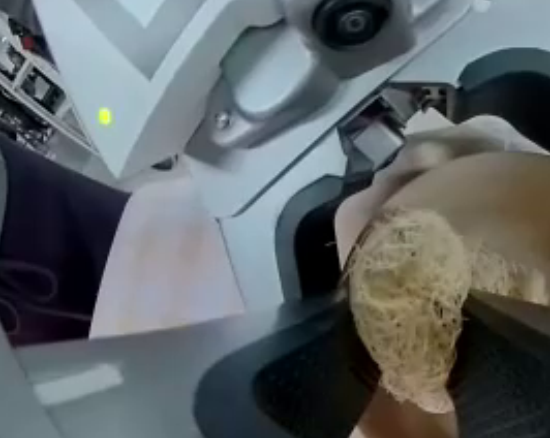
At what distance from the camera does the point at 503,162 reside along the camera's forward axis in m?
0.092

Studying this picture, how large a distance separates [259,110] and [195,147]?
0.129 feet

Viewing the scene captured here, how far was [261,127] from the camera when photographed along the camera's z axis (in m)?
0.113

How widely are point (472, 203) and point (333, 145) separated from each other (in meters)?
0.059

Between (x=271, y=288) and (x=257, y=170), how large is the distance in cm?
4.8

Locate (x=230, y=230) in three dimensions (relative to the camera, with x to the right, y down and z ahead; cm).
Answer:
(-1.8, 0.5, 13.8)

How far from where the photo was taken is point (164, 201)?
0.350 meters

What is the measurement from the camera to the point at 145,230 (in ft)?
1.154

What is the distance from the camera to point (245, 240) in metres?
0.136

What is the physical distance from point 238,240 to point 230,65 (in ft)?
0.224

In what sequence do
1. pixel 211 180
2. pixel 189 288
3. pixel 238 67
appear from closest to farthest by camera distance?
pixel 238 67 → pixel 211 180 → pixel 189 288

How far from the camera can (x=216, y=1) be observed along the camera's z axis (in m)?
0.105

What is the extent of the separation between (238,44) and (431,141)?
5.07 inches

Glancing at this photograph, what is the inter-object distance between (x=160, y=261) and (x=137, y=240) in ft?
0.192

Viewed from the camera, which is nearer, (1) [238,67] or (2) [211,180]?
(1) [238,67]

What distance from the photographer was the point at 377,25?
0.082 m

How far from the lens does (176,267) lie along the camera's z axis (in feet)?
0.964

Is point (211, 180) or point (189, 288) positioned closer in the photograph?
point (211, 180)

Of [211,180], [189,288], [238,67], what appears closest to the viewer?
[238,67]

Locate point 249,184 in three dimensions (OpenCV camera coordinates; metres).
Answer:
(-0.010, -0.013, 0.128)

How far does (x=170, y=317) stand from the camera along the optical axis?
277mm

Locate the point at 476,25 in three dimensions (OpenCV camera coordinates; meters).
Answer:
(0.063, -0.065, 0.075)
